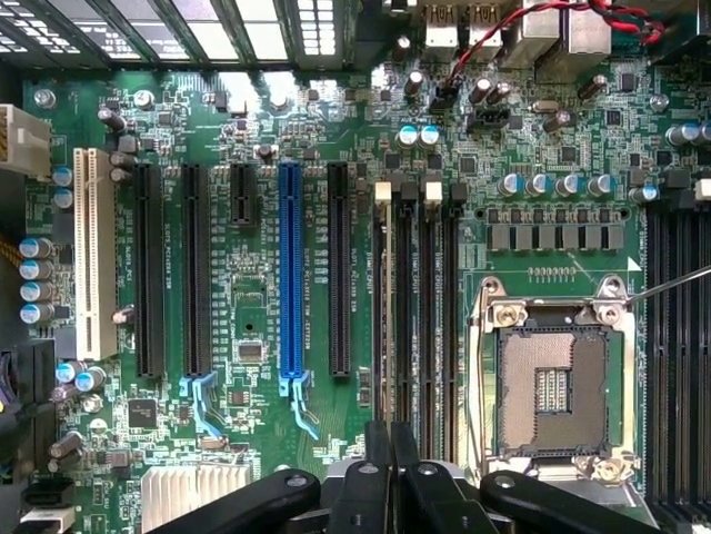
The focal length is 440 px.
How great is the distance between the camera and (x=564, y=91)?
0.196 meters

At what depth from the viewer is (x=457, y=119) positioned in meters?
0.194

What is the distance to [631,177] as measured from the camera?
195mm

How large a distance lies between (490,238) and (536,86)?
0.237 ft

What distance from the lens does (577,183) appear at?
0.189 m

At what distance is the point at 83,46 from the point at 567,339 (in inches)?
9.30

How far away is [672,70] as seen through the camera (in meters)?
0.197

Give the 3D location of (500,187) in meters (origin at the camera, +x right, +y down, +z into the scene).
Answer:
(0.064, -0.037, 0.193)

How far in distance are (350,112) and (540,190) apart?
0.294 ft

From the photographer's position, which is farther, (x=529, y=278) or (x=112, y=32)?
(x=529, y=278)

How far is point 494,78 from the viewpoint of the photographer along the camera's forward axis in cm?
19.5

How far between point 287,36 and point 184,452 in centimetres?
17.9

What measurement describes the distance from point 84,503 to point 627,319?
256mm

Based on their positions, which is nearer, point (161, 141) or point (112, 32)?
point (112, 32)

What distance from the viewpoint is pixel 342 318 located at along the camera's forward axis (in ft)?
0.612

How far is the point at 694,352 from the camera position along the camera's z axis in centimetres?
19.8

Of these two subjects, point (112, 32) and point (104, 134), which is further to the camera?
point (104, 134)

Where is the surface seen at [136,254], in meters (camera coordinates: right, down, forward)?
(-0.091, -0.008, 0.181)

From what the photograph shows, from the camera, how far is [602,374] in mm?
197

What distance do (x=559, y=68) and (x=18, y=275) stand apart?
9.76 inches

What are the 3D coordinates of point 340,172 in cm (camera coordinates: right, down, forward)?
(-0.6, -4.2, 18.5)
